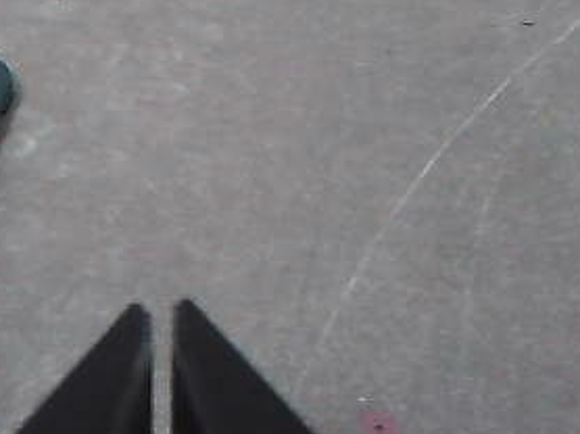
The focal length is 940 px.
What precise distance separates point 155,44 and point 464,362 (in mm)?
204

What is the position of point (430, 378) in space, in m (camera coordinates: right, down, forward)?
(0.038, 0.045, 0.279)

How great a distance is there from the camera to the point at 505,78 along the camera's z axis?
1.368 feet

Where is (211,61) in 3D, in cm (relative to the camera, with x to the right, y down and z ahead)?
(-3.3, -6.8, 40.6)

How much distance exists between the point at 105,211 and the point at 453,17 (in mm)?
218

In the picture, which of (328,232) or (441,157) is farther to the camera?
(441,157)

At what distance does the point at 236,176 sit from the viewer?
13.50 inches

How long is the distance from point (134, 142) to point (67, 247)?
6.3 cm

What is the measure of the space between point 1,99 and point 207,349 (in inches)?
10.85

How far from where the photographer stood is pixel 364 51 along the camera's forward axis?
42.4 cm

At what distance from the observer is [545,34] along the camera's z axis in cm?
45.2

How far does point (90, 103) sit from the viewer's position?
1.216 feet

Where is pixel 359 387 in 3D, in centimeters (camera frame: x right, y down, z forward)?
(1.9, 4.7, 27.4)

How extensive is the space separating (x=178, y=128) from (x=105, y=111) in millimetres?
31

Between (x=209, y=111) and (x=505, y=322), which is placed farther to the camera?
(x=209, y=111)

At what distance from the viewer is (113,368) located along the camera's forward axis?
0.335ft

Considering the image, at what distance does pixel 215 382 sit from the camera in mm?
100

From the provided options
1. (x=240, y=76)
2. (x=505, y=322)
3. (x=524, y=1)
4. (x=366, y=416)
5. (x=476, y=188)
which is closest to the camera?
(x=366, y=416)

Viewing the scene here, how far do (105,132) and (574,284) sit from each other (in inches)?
6.75

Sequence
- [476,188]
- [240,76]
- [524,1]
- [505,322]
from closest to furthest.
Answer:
1. [505,322]
2. [476,188]
3. [240,76]
4. [524,1]

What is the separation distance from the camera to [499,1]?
1.556 ft

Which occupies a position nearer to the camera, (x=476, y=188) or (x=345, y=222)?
(x=345, y=222)

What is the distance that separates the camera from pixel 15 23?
415mm
